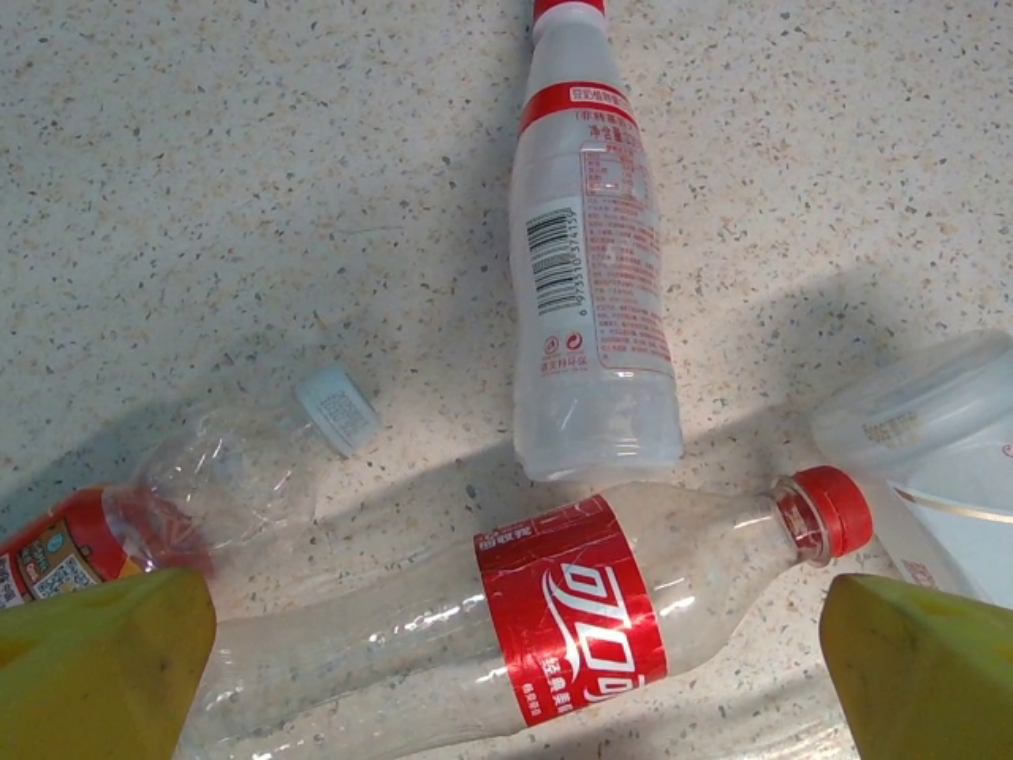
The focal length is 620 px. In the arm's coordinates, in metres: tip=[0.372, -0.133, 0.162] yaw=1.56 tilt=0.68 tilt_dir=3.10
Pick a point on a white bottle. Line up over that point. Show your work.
White bottle: at (595, 407)
Going straight down, the gripper lands at: (508, 557)
Gap right in the image ≈ 0.027 m
Gap up in the image ≈ 0.045 m
Image right, in the arm's axes = (cos(yaw), sin(yaw)) = (cos(1.56), sin(1.56)) = (0.011, 1.000)
Image up, in the arm's axes = (-sin(yaw), cos(yaw)) = (-1.000, 0.011)
Move = gap right · image right + gap up · image up = 0.027 · (0.011, 1.000) + 0.045 · (-1.000, 0.011) = (-0.045, 0.027) m
Goal = tip + move = (0.372, -0.133) + (-0.045, 0.027) = (0.327, -0.106) m
Length of the move = √((-0.045)² + 0.027²) = 0.052 m
Lined up to begin with (within 0.02 m)? 0.052 ≥ 0.02, so no
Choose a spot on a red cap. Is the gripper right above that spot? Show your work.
Red cap: at (831, 491)
Going straight down, the gripper lands at: (508, 557)
Gap right in the image ≈ 0.106 m
Gap up in the image ≈ 0.020 m
Image right, in the arm's axes = (cos(yaw), sin(yaw)) = (cos(1.56), sin(1.56)) = (0.011, 1.000)
Image up, in the arm's axes = (-sin(yaw), cos(yaw)) = (-1.000, 0.011)
Move = gap right · image right + gap up · image up = 0.106 · (0.011, 1.000) + 0.020 · (-1.000, 0.011) = (-0.019, 0.106) m
Goal = tip + move = (0.372, -0.133) + (-0.019, 0.106) = (0.353, -0.027) m
Length of the move = √((-0.019)² + 0.106²) = 0.108 m
Lined up (within 0.02 m)? 0.108 ≥ 0.02, so no
